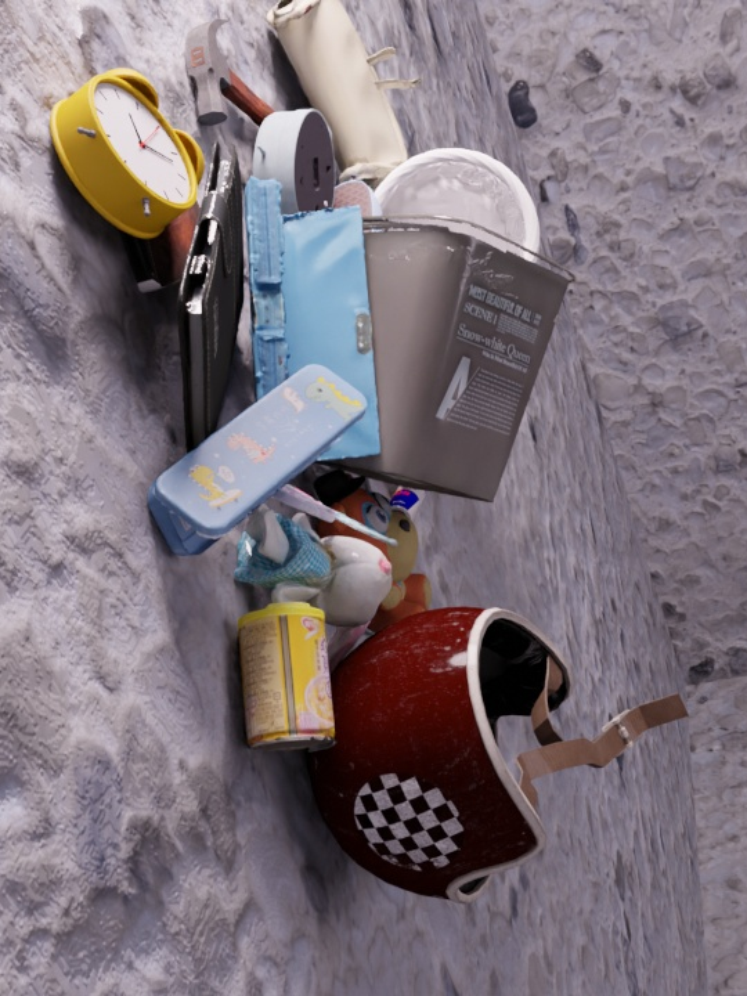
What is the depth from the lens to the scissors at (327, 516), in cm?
104.6
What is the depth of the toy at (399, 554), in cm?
117.6
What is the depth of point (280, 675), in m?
0.924
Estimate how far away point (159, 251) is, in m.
0.986
